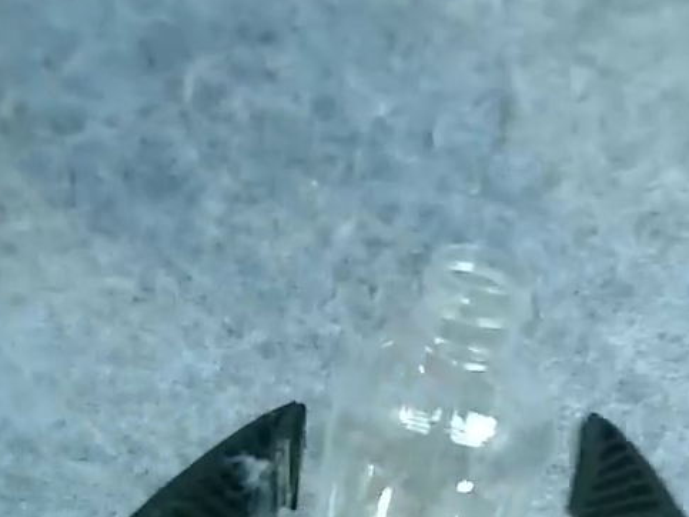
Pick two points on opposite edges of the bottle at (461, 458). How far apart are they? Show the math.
Actual size ~ 5.1 cm
Edge pixels: (325, 434), (540, 473)
Apparent size = sqrt((540 - 325)**2 + (473 - 434)**2) = 219 px
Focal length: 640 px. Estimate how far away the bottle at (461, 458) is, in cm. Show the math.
Distance from the camera = focal length * actual size / apparent size = 640 * 5.1 / 219 = 14.9 cm
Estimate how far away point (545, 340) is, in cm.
13.5
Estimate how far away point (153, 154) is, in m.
0.123
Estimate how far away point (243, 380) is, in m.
0.147
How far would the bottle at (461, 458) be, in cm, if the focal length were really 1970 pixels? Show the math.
Distance from the camera = focal length * actual size / apparent size = 1970 * 5.1 / 219 = 45.9 cm
